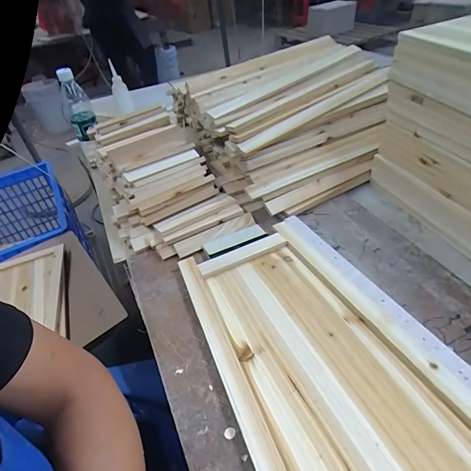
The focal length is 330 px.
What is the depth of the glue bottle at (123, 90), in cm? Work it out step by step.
Edge pixels: (108, 59), (130, 113)
Physical size ≈ 19.8 cm
Size in the image = √((130 − 108)² + (113 − 59)²) = 58 px
Distance from the camera = focal length × physical size ÷ size in the image = 330 × 19.8 ÷ 58 = 112.7 cm
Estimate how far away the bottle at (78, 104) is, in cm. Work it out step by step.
Edge pixels: (62, 68), (89, 140)
Physical size ≈ 18.9 cm
Size in the image = √((89 − 62)² + (140 − 68)²) = 77 px
Distance from the camera = focal length × physical size ÷ size in the image = 330 × 18.9 ÷ 77 = 81.0 cm
